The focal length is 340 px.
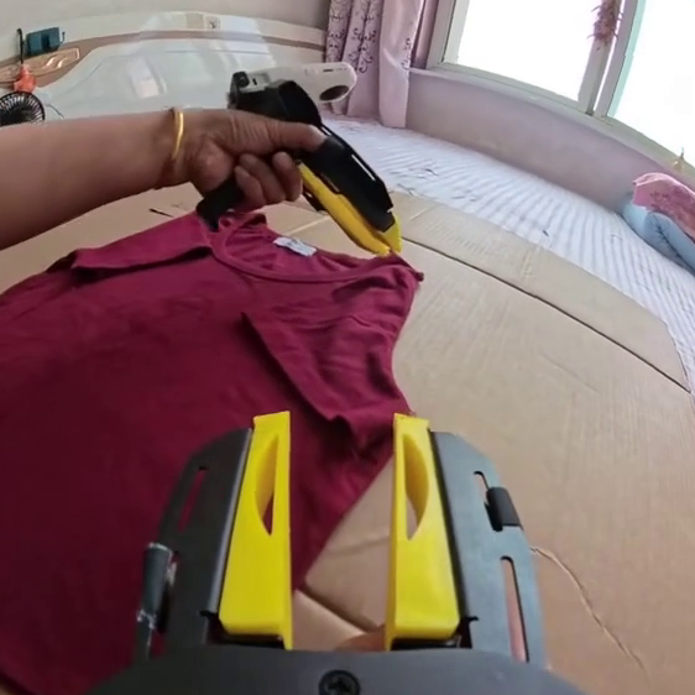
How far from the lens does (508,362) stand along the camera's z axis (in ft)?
1.510

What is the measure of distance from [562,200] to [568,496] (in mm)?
1955

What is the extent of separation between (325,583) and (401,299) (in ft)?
1.246

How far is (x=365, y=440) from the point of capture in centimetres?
30.6

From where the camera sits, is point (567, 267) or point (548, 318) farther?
point (567, 267)

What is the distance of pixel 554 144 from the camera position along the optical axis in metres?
2.137

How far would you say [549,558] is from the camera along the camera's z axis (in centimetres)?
24.9

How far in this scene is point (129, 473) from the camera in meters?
0.257

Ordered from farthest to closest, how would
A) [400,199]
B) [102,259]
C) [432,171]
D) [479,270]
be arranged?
[432,171] → [400,199] → [479,270] → [102,259]

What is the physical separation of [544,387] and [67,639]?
1.940ft

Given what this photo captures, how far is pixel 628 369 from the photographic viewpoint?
51.7cm

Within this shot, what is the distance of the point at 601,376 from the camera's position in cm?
47.9

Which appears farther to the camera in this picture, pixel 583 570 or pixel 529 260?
pixel 529 260

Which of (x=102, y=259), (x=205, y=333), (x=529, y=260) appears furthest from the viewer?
(x=529, y=260)

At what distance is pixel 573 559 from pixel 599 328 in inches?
20.50

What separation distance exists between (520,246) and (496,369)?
1.813 ft

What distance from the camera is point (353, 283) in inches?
20.43

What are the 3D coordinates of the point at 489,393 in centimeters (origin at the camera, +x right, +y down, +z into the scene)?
(17.5, 5.2, 40.4)

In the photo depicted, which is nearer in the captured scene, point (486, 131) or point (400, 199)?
point (400, 199)

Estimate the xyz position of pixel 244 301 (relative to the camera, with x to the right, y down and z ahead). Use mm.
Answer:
(-141, -67, 468)

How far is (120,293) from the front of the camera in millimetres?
457

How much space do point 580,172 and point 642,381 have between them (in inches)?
95.70

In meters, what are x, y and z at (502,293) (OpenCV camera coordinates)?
(0.289, -0.109, 0.618)
